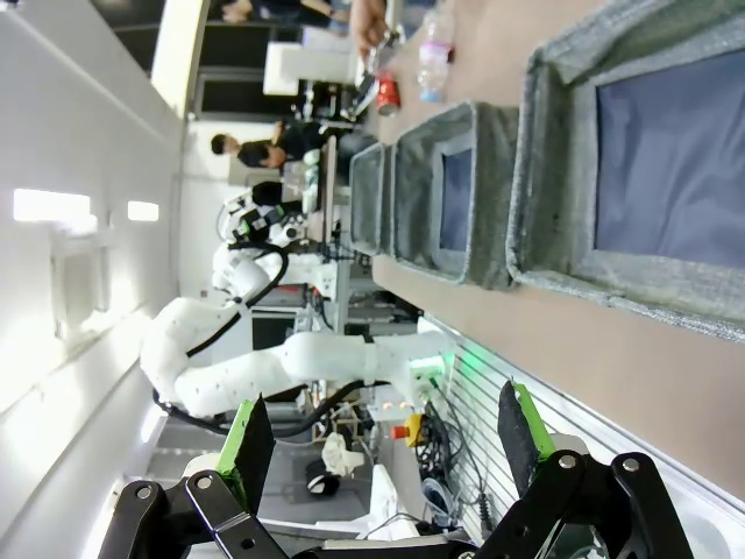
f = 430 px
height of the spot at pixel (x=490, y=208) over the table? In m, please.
around 0.054 m
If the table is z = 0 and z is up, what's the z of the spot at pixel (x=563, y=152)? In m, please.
around 0.017 m
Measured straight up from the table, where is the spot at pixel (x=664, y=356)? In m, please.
around 0.000 m
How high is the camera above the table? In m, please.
around 0.289 m
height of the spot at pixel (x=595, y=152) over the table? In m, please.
around 0.000 m
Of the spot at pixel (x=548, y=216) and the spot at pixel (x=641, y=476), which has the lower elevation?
the spot at pixel (x=548, y=216)
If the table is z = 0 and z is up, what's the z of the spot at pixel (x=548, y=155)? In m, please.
around 0.038 m
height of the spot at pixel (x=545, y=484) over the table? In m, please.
around 0.229 m
